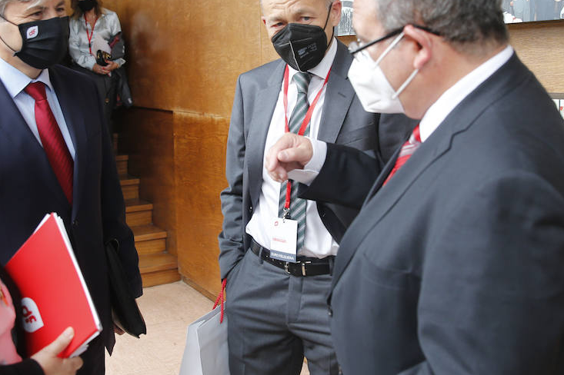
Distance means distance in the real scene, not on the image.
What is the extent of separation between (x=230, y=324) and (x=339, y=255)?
2.97ft

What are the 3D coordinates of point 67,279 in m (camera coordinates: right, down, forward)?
(-0.40, 0.17, 1.19)

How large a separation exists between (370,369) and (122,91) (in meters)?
4.58

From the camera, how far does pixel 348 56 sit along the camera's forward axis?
1.87m

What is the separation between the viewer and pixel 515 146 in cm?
89

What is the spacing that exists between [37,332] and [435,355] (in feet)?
2.55

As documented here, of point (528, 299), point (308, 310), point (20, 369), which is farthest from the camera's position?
point (308, 310)

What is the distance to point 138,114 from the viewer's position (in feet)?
18.1

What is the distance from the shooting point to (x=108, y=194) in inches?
80.1

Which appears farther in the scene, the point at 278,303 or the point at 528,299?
the point at 278,303

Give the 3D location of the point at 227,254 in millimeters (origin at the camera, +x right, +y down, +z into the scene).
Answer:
(-175, 211, 2048)

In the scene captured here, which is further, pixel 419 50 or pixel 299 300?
pixel 299 300

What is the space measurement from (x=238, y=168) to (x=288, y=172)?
51 centimetres

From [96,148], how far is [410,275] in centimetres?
119

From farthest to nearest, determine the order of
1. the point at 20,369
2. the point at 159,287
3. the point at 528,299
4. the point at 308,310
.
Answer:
1. the point at 159,287
2. the point at 308,310
3. the point at 20,369
4. the point at 528,299

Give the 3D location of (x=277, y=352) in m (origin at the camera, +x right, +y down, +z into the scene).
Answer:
(-0.02, 0.47, 1.90)

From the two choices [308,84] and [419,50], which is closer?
[419,50]

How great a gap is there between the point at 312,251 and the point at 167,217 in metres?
3.45

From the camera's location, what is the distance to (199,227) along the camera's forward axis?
14.7 feet

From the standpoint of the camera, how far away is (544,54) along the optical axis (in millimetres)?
2084

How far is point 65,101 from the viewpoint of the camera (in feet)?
6.00

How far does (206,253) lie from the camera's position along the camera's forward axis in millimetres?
4414

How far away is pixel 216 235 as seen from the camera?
4265mm
